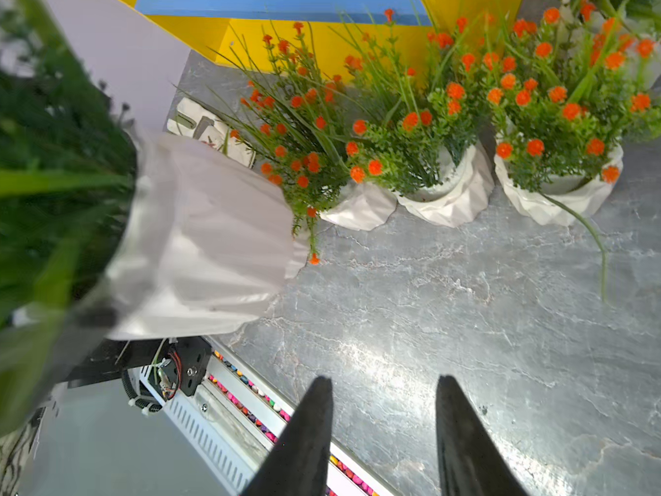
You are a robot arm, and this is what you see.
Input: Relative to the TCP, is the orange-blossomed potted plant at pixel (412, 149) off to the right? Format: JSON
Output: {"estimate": true}
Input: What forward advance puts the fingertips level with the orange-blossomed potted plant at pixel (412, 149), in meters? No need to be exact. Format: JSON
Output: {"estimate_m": 0.16}
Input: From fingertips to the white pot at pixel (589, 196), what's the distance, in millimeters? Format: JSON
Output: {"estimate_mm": 208}
